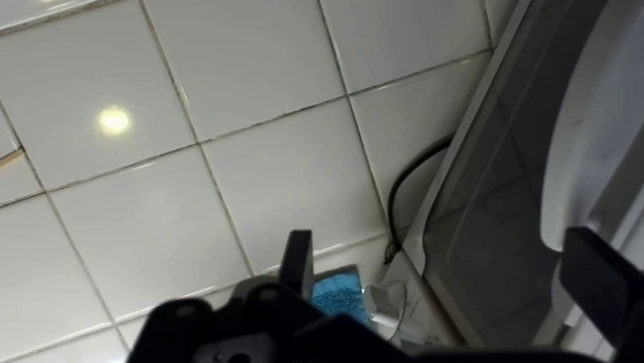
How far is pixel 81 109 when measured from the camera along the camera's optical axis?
1.087ft

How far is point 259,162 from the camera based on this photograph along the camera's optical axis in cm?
34.9

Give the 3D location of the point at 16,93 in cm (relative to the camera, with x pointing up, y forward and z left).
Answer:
(5.8, 32.7, 20.4)

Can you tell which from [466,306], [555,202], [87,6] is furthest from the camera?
[87,6]

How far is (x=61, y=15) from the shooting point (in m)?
0.316

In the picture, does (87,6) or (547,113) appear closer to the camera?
(547,113)

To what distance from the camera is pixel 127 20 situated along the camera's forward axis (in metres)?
0.320

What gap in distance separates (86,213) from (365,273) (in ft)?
0.701

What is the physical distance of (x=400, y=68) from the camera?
0.339 meters

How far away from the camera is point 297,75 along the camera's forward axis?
33.6cm

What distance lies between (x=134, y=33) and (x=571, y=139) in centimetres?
28.0

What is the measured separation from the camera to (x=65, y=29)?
1.046 feet

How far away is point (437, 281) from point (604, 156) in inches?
5.74

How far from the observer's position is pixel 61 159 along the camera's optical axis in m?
0.339

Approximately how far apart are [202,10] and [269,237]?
169 millimetres

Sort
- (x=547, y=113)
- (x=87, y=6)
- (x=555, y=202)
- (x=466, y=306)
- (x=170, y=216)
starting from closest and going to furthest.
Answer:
(x=555, y=202) → (x=466, y=306) → (x=547, y=113) → (x=87, y=6) → (x=170, y=216)

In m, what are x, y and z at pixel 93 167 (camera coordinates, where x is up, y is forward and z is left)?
(0.010, 0.341, 0.161)

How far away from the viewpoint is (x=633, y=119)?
6.16 inches

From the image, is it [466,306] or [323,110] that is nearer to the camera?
[466,306]

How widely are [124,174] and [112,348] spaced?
0.141 metres

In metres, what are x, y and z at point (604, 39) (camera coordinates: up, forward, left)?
(0.049, 0.156, -0.097)

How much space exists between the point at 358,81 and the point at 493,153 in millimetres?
110

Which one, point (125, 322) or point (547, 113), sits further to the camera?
point (125, 322)
